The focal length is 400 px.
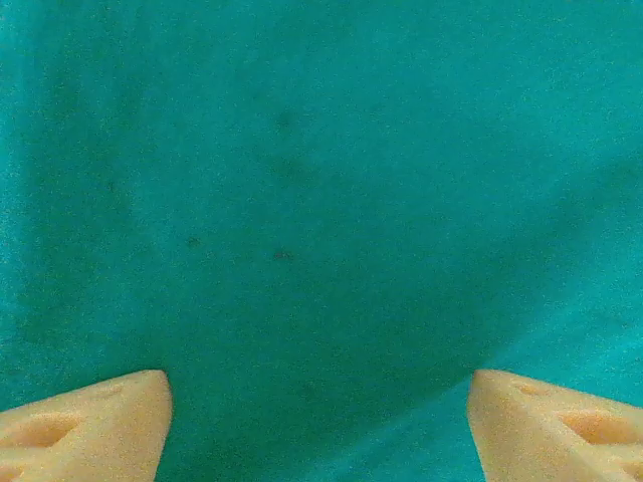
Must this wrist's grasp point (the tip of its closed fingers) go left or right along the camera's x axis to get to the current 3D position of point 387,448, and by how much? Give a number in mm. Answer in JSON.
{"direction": "right", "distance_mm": 18}

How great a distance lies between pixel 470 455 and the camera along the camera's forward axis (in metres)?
0.106

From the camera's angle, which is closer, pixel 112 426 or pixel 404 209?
pixel 112 426

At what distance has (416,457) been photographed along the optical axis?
0.345ft

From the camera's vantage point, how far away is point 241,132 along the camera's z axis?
0.272 feet

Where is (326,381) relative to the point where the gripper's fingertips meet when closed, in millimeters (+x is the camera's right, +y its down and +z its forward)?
(2, -1, 4)

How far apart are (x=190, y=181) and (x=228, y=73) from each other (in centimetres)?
2.3

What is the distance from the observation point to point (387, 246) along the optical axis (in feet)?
0.302

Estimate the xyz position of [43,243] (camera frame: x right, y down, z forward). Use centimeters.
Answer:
(-5.7, 0.0, 8.2)

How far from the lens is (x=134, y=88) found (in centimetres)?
7.9

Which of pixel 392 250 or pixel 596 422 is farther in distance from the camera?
pixel 392 250

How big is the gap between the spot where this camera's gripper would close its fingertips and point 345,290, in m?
0.025

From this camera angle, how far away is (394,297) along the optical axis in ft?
0.311

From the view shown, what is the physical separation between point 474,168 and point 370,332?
4.6 centimetres

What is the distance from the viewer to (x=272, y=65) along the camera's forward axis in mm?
81

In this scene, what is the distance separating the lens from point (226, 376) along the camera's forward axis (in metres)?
0.094

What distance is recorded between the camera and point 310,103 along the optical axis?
8.3 centimetres

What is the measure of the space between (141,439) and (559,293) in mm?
103

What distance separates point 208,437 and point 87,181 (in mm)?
66

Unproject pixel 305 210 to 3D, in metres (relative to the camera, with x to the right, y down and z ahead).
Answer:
(-0.002, -0.007, 0.088)

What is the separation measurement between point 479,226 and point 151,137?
0.076m

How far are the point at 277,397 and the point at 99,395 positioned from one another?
3.9 cm

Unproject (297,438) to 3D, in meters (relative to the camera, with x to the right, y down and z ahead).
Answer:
(-0.005, 0.050, 0.100)

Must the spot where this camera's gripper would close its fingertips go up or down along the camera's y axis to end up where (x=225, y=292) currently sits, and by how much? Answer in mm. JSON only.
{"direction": "up", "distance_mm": 24}
